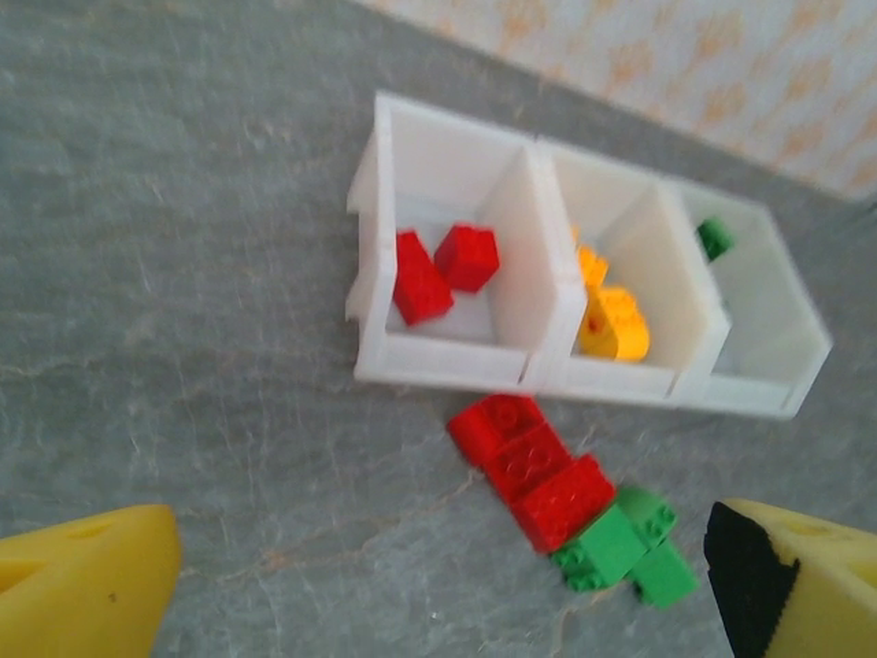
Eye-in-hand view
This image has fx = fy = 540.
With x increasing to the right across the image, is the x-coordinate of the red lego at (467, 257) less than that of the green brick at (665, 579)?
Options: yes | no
yes
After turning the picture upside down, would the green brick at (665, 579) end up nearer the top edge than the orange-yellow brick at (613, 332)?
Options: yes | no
yes
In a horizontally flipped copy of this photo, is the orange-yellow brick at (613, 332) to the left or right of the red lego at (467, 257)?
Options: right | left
left
